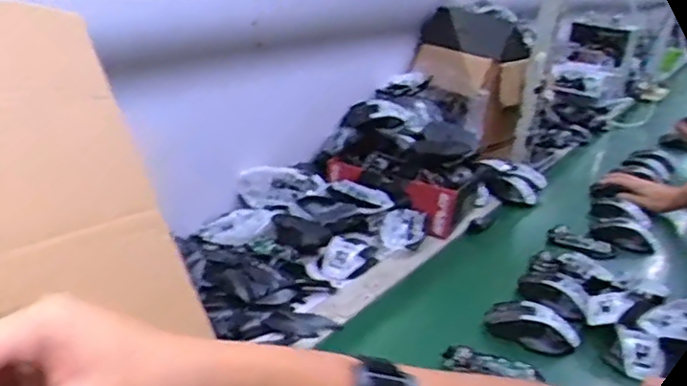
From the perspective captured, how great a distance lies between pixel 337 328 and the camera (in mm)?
819

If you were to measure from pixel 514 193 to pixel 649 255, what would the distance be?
275 mm

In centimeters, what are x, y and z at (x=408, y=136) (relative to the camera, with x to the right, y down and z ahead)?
(12.0, -10.6, 123.0)

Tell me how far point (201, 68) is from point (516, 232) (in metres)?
0.659

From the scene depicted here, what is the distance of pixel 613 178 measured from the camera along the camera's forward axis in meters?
1.379

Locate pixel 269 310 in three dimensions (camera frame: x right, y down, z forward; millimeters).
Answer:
(-92, 147, 821)

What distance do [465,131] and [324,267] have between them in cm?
44.3

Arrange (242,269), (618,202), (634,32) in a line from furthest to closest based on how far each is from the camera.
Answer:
(634,32) > (618,202) > (242,269)

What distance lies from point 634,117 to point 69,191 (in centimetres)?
187.2

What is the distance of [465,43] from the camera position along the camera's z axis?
1.404 meters

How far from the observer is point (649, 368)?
79.6cm

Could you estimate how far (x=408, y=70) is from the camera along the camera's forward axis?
4.379 feet

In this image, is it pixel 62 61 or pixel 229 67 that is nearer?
pixel 62 61

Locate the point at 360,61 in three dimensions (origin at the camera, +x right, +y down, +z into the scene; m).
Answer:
(0.033, -0.259, 1.301)

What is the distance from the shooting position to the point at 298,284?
895mm

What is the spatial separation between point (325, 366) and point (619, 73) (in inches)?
82.75

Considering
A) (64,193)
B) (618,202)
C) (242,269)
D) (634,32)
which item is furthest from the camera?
(634,32)

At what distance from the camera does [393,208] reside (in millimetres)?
1100

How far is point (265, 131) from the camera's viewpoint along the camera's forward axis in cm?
144.7

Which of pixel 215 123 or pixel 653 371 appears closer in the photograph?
pixel 653 371

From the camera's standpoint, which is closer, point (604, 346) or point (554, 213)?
point (604, 346)

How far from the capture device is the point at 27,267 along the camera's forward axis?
1.389 feet

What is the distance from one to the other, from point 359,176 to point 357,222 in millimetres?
104
